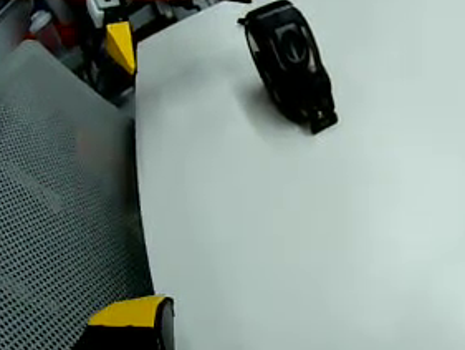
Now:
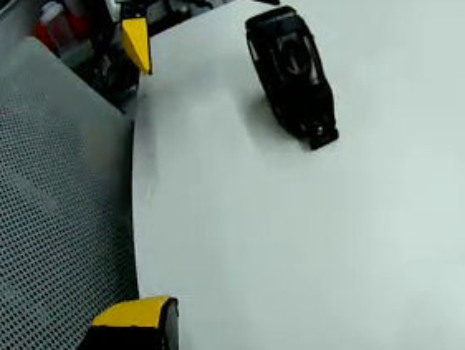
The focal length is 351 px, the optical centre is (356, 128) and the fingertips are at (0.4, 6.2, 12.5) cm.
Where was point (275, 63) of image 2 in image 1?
[275, 53]
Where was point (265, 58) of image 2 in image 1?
[264, 49]
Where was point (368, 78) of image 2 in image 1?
[362, 67]
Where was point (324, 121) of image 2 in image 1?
[323, 106]
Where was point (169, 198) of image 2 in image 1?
[172, 191]
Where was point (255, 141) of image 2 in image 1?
[255, 129]
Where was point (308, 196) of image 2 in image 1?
[306, 185]
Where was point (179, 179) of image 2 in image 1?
[185, 168]
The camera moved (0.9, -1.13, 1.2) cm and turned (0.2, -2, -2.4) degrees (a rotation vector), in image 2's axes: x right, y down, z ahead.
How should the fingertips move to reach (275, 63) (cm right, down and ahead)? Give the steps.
Match in image 1: (275, 53)
Lens distortion: small
Without the rotation = (275, 53) rotated by (-0.2, 2, 2.4) degrees = (291, 52)
Shift in x = 291 - 275 = 16 px
Pixels from centre = 291 - 356 = -65 px
Depth = (focal length * move right - pixels from centre * move ahead) / shift = (351 * 0.9 - (-65) * 1.2) / 16 = (315.9 - (-78)) / 16 = 393.9 / 16 = 24.6 cm
Right of the camera: about -5.8 cm
Down from the camera: about -4.7 cm
Offset = (right, down, depth) - fingertips = (-5.8, -4.7, 24.6) - (0.4, 6.2, 12.5) = (-6.2, -10.9, 12.1) cm
Between the fingers? no
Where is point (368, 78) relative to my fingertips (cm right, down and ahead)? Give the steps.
Match in image 1: (362, 67)
Lens distortion: small
Without the rotation = (362, 67) rotated by (-0.2, 2, 2.4) degrees = (377, 69)
Shift in x = 377 - 368 = 9 px, too small to triangulate
Estimated depth: about 30.8 cm
Right of the camera = (x - centre x) * depth / focal length = (368 - 356) * 30.8 / 351 = 1.1 cm
Down from the camera = (y - centre y) * depth / focal length = (78 - 128) * 30.8 / 351 = -4.4 cm
Offset = (right, down, depth) - fingertips = (1.1, -4.4, 30.8) - (0.4, 6.2, 12.5) = (0.7, -10.6, 18.3) cm
Between the fingers? no
